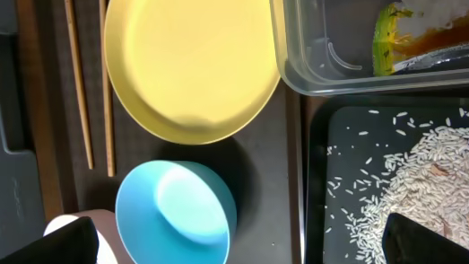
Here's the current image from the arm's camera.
Query: Along the approach axis only, how far from the fingertips to the black tray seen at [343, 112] in inches? Number only.
Result: 5.8
Query: The light blue bowl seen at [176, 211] within 4.2 inches of the fingers' ends? Return a boolean.
Result: false
Query: Please check if the fingers are aligned to the black tray within 2 inches. Return a boolean.
Result: false
